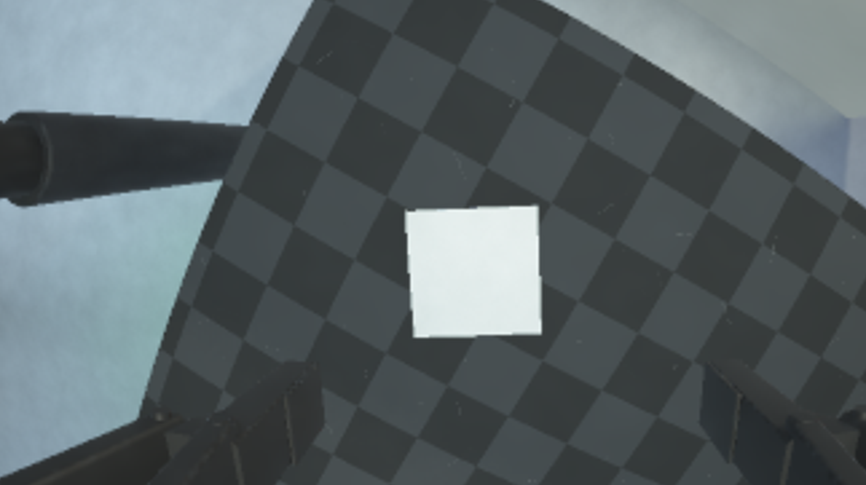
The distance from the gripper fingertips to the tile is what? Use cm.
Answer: roughly 28.1 cm
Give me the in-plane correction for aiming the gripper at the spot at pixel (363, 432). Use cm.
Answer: About 12.3 cm left and 15.5 cm down.
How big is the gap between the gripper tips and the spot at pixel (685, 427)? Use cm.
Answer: About 35.7 cm straight-line.
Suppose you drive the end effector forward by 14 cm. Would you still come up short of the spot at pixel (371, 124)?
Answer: yes
